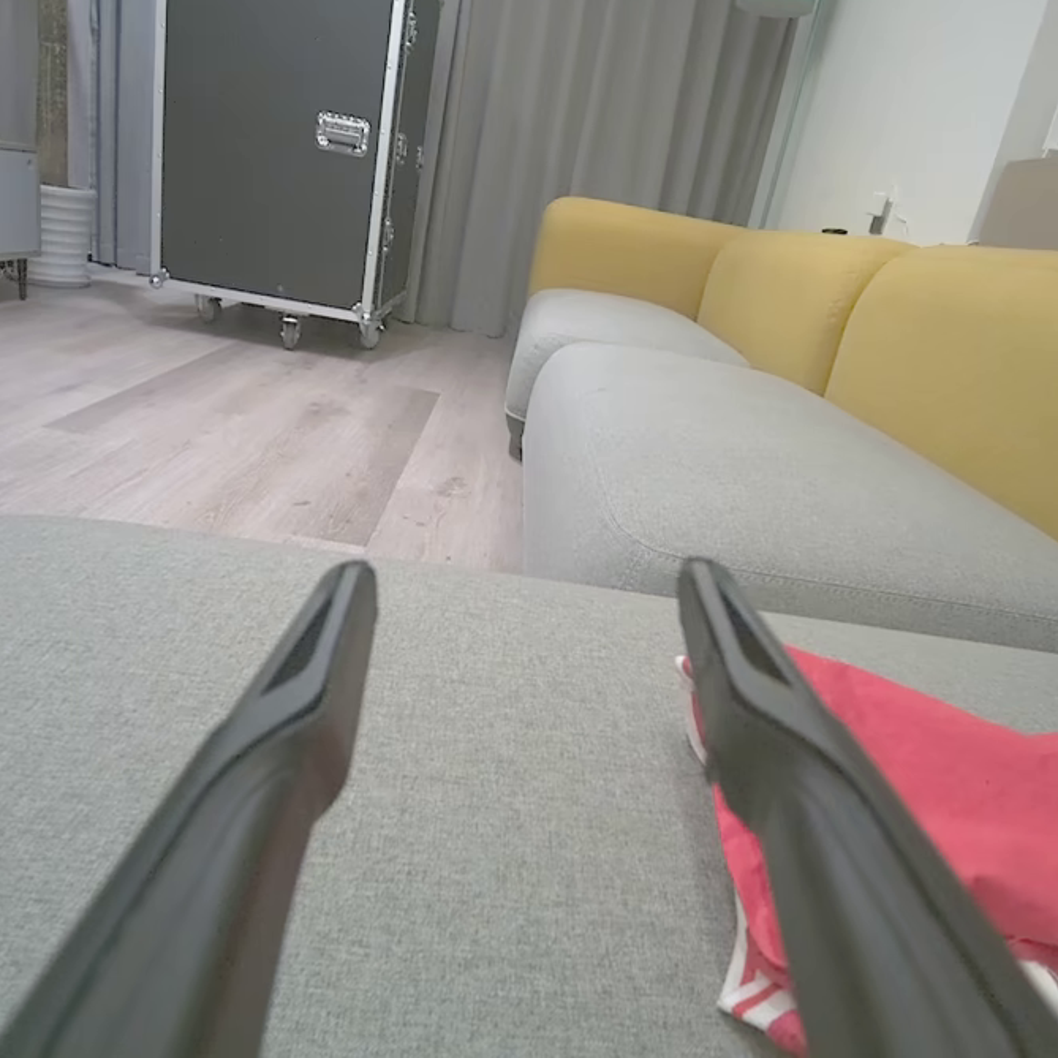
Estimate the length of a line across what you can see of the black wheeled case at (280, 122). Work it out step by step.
Real size ~ 77.3 cm
Opposite edges: (152, 103), (405, 142)
Size in pixels = sqrt((405 - 152)**2 + (142 - 103)**2) = 256 px
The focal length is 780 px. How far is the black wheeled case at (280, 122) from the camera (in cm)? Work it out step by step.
Distance = focal length * real size / size in pixels = 780 * 77.3 / 256 = 235.5 cm
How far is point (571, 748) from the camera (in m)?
0.300
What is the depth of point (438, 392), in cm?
241.9
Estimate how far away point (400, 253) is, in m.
3.045
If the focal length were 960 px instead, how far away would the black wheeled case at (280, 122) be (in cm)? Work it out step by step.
Distance = focal length * real size / size in pixels = 960 * 77.3 / 256 = 289.9 cm
